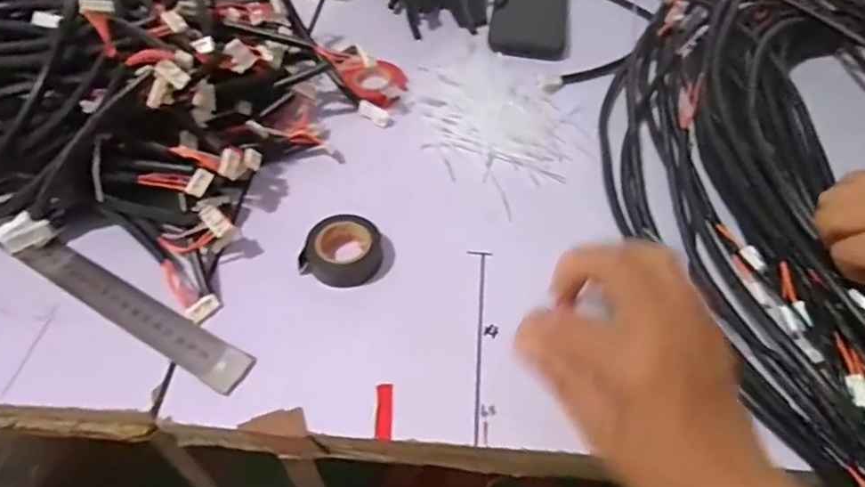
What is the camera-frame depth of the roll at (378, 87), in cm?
53.3
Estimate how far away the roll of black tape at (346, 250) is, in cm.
40.6
